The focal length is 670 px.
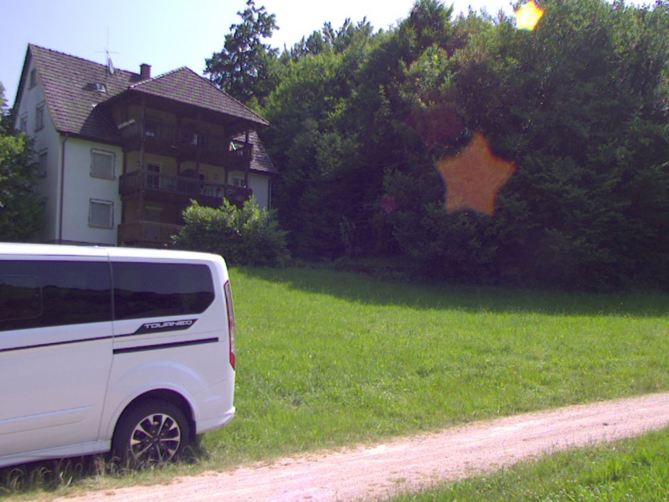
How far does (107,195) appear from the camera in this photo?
1554 inches

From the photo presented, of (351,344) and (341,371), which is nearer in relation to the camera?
(341,371)

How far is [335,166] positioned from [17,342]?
38104mm

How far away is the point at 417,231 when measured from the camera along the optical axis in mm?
32280

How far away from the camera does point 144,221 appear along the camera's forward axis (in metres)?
38.0

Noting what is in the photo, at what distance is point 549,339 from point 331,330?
5334mm

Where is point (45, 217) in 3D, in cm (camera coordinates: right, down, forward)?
(-1639, -181, 3849)

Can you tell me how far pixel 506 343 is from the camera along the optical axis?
1427 cm

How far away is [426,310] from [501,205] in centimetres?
894

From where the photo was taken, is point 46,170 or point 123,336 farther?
point 46,170

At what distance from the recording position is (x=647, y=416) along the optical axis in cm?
847

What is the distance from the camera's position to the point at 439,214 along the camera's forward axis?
30573 millimetres

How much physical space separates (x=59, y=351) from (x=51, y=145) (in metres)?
36.1

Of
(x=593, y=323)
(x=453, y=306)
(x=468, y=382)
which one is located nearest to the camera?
(x=468, y=382)

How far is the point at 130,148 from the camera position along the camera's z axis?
39.4 m

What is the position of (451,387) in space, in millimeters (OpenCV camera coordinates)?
(1703, 1915, 9720)

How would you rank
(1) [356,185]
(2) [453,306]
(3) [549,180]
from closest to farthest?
(2) [453,306] → (3) [549,180] → (1) [356,185]

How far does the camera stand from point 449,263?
31664 millimetres

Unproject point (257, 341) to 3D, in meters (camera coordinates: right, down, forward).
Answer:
(-1.59, 1.78, 13.69)

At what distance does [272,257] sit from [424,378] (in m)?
25.3

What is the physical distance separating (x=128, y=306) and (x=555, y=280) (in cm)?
2990

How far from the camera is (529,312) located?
24.6m

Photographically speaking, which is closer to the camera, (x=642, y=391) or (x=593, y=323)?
(x=642, y=391)
